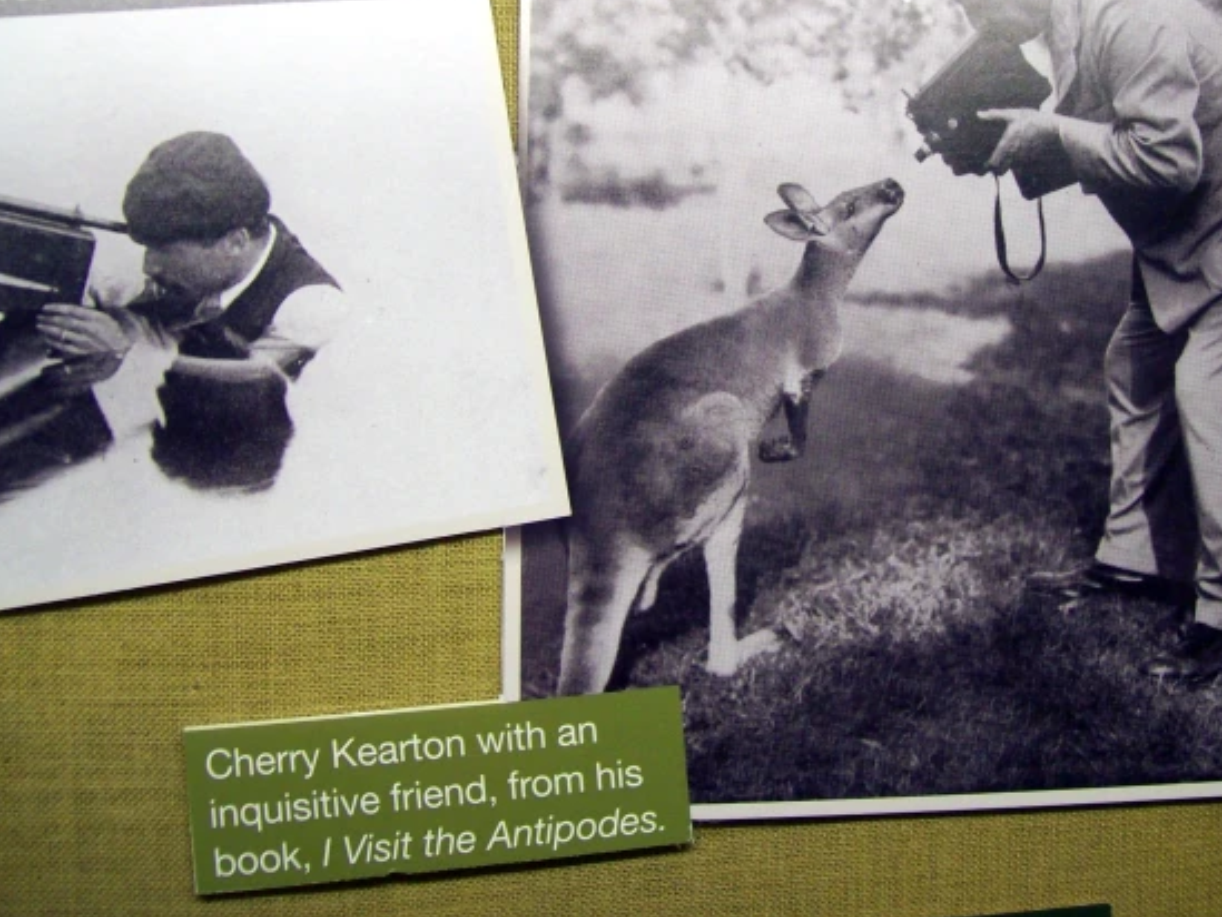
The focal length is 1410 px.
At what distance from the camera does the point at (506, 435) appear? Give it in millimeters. The point at (506, 435) sits about 398 mm away.
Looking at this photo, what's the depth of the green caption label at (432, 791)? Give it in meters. Maybe 0.396 m.
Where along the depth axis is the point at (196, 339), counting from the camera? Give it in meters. Its depth is about 0.394 m.
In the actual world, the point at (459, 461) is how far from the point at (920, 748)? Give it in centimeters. It's about 15.6 cm.
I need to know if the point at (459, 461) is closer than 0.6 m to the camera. yes
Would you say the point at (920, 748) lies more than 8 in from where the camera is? yes
